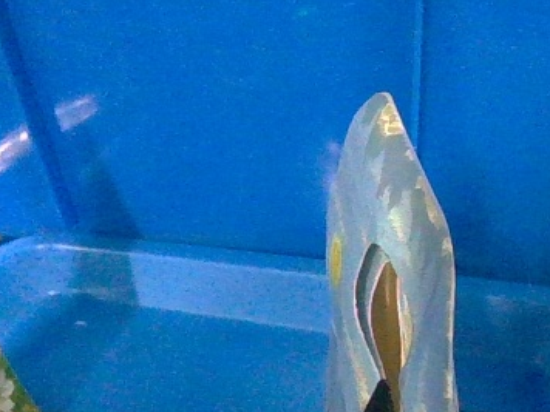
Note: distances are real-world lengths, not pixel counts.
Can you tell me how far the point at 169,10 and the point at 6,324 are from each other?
18.7 cm

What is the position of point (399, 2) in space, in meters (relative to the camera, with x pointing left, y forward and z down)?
(-0.047, 0.232, -0.076)

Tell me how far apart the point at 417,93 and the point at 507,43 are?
38mm

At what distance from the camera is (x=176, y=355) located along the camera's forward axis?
304 millimetres

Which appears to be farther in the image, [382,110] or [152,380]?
[152,380]

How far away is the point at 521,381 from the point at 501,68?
13.7 cm

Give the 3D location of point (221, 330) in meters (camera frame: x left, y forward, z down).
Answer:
(0.026, 0.316, 0.064)

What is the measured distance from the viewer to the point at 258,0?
0.25 m

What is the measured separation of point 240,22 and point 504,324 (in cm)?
17.6

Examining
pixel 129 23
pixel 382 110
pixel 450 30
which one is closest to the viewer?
pixel 382 110

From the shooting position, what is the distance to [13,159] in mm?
337

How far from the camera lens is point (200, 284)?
325 mm

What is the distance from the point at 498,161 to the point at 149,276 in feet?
0.62

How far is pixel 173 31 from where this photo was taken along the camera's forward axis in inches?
10.56

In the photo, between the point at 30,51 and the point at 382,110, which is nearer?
the point at 382,110

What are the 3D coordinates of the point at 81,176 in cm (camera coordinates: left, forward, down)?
(9.7, 32.9, -1.4)

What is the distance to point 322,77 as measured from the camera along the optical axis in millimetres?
258

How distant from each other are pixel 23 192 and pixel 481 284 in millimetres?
243

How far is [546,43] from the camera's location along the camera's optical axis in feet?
0.74

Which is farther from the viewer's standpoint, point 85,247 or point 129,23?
point 85,247

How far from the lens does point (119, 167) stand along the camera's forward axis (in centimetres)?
31.8

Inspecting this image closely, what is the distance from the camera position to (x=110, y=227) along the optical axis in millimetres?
344

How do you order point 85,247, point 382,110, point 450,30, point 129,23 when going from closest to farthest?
point 382,110, point 450,30, point 129,23, point 85,247
